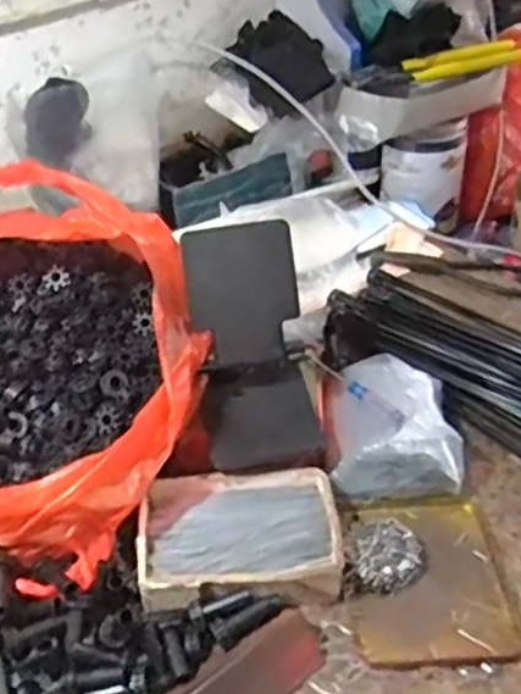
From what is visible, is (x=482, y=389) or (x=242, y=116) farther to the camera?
(x=242, y=116)

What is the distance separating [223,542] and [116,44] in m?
0.539

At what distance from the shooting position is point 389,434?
0.569m

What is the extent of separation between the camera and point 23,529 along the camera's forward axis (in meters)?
0.500

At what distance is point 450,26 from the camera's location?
0.881 meters

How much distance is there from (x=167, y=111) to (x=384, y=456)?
20.37 inches

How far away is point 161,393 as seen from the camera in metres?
0.532

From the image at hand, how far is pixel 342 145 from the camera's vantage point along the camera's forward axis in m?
0.864

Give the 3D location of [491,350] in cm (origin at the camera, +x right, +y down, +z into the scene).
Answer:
(19.3, 0.2, 68.1)

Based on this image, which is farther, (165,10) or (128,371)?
(165,10)

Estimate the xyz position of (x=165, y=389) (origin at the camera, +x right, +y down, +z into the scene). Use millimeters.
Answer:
(-63, 28, 533)

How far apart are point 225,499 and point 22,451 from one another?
5.59 inches

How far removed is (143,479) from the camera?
525mm

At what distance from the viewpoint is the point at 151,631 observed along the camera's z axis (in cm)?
48.8

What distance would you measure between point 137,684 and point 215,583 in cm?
7.1

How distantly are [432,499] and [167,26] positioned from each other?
572 millimetres

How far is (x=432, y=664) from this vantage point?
1.615 ft

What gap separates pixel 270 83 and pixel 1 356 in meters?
0.415

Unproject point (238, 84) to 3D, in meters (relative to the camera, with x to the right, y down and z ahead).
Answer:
(-0.025, -0.293, 0.880)

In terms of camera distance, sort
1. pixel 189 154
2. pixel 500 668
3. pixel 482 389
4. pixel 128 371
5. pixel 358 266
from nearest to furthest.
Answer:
pixel 500 668
pixel 128 371
pixel 482 389
pixel 358 266
pixel 189 154

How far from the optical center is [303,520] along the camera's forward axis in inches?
21.93

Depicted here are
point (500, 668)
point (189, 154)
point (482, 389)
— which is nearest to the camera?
point (500, 668)

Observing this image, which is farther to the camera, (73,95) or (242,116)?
(242,116)
